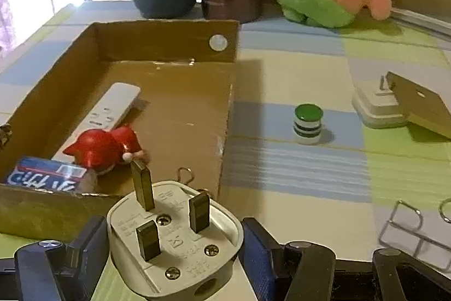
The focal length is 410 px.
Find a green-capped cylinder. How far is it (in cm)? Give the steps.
Pixel: (308, 123)
Endpoints: (306, 144), (309, 103)
Apparent size = √((309 − 306)² + (144 − 103)²) = 41 px
Actual size ≈ 4.4 cm
Depth = focal length × actual size / apparent size = 410 × 4.4 / 41 = 44.0 cm
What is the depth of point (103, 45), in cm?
59.3
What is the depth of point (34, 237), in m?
0.344
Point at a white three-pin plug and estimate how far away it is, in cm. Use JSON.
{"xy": [171, 244], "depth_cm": 13.1}
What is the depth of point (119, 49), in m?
0.593
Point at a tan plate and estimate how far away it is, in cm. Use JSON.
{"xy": [405, 103], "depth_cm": 39.6}
